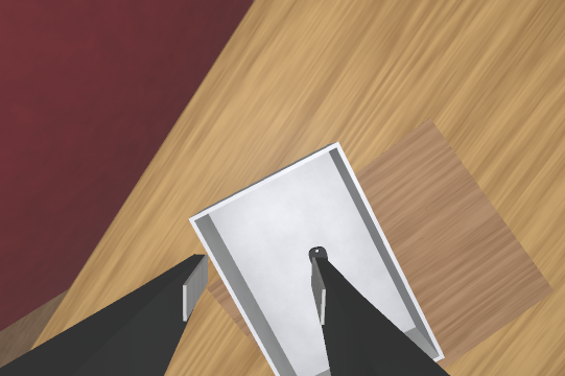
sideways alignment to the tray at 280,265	right by 0.013 meters
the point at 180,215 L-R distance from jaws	left by 0.089 meters
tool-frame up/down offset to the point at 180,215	up by 0.008 meters
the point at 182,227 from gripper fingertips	0.141 meters
